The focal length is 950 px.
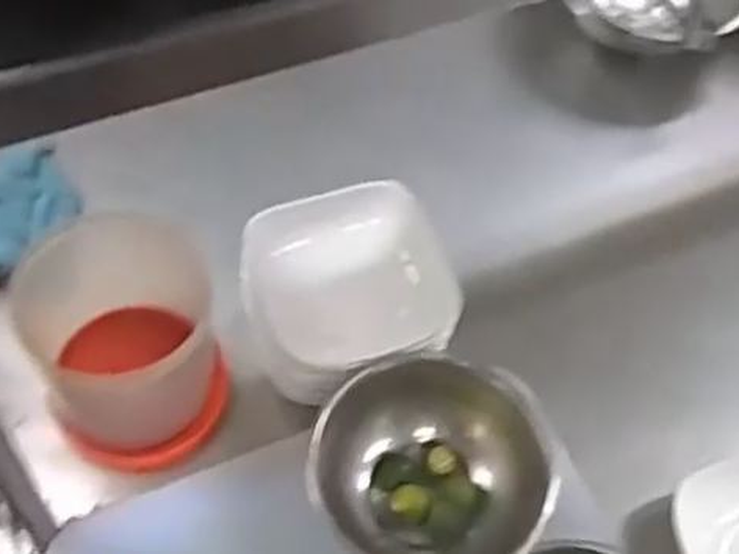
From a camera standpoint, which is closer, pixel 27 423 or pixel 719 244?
pixel 27 423

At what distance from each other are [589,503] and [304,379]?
233 mm

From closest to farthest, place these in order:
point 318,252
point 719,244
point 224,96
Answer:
1. point 318,252
2. point 719,244
3. point 224,96

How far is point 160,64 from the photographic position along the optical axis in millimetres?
351

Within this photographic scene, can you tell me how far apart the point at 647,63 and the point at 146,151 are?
0.544m

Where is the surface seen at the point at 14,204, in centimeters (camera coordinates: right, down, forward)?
(-31.5, -6.5, 84.1)

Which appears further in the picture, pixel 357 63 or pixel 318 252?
pixel 357 63

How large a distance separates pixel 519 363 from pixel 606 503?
13.8 centimetres

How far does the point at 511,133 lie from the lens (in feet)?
3.472

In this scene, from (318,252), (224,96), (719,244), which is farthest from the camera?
(224,96)

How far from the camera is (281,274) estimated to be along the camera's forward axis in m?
0.728

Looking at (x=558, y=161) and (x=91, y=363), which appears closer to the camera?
(x=91, y=363)

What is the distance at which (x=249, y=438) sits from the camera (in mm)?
788

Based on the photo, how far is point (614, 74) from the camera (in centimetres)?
103.9

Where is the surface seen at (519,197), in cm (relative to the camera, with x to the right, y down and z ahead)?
(16.7, -8.8, 106.0)

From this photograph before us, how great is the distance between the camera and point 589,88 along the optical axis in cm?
104.3

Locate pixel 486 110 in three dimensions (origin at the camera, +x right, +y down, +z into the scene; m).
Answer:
(0.130, -0.186, 1.061)

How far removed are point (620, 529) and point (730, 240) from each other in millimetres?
313

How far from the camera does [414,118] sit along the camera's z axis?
1.071 meters

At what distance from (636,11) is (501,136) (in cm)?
19.8

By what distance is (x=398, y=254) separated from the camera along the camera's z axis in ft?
2.444

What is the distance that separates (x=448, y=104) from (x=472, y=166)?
0.075 metres

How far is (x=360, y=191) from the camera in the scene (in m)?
0.772
